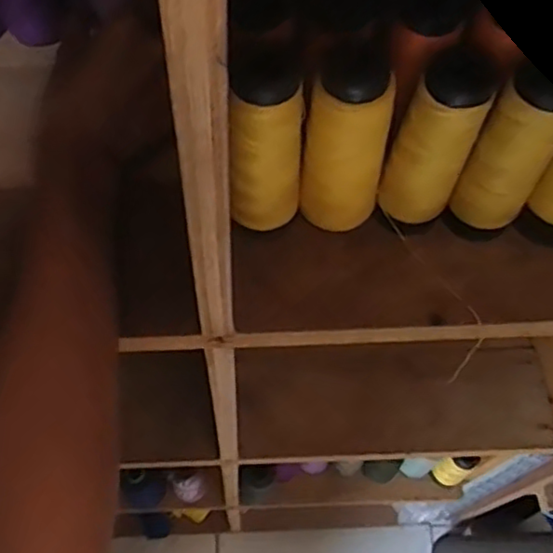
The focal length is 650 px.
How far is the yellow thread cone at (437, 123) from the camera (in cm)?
33.3
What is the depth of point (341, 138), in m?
0.32
